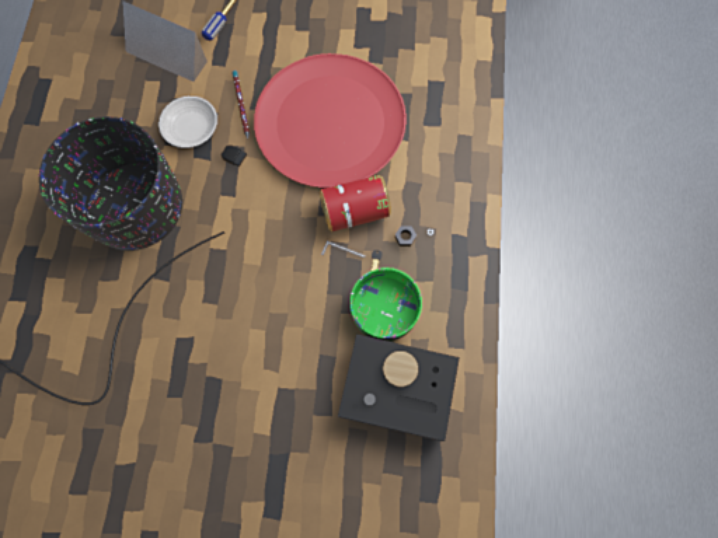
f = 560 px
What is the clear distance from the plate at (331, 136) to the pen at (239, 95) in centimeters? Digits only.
1.7
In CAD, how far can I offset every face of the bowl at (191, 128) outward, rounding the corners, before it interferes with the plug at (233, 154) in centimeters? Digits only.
3.2
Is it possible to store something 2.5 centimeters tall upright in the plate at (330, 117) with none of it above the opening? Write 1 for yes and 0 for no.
0
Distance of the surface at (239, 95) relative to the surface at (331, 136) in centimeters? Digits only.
19.4
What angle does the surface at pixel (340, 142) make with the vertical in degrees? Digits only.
90
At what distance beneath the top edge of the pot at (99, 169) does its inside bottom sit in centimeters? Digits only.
13.9
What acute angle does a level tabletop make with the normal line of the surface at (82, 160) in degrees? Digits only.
3
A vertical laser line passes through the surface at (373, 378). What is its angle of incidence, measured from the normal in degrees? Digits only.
0
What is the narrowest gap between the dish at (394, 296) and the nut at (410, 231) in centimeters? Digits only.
5.7
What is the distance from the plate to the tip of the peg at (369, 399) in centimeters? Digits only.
0.7
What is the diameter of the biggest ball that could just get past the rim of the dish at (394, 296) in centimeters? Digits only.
11.0
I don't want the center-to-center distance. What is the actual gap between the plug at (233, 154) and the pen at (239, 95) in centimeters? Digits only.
2.6
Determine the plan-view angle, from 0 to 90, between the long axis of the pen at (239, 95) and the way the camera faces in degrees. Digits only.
12
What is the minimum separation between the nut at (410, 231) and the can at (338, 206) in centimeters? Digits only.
2.6
